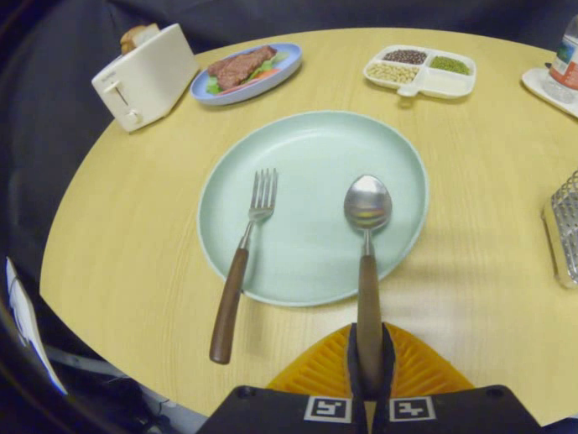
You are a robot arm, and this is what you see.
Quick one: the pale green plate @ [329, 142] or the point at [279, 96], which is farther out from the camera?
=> point at [279, 96]
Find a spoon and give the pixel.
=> [368, 223]
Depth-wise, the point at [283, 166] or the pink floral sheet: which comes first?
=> no pink floral sheet visible
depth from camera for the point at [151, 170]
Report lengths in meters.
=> 0.367
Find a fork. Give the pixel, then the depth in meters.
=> [242, 262], 0.205 metres
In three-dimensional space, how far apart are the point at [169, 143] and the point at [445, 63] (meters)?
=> 0.469
